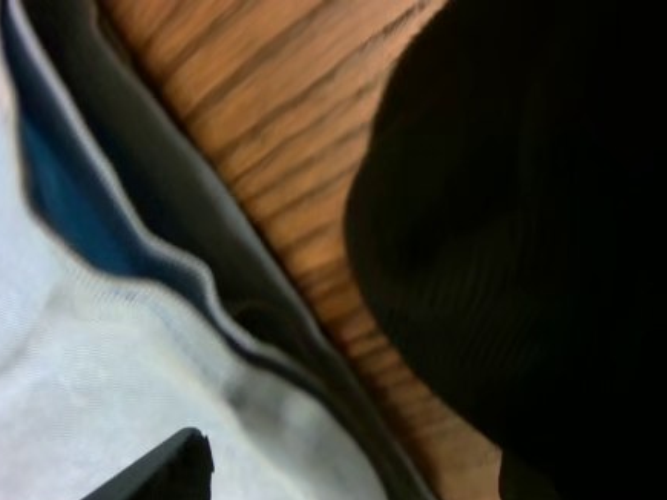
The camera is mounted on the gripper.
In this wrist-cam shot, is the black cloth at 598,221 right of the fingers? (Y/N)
Y
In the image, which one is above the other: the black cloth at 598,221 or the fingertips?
the black cloth at 598,221
